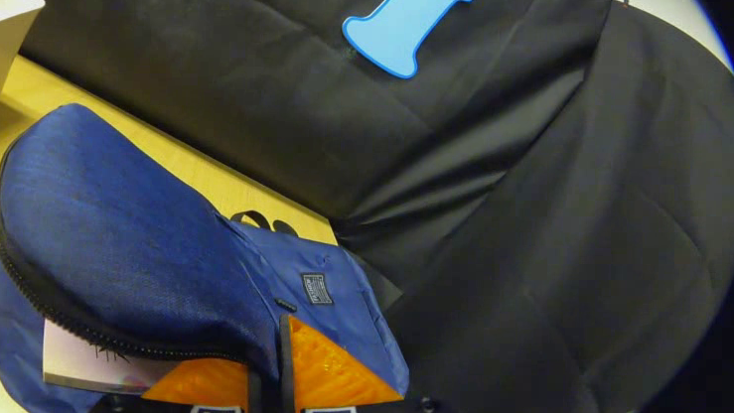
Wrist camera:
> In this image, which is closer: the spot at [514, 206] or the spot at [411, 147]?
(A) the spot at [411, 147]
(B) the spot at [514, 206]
A
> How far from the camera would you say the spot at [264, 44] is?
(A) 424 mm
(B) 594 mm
A
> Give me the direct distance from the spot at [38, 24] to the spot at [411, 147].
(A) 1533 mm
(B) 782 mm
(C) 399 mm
B
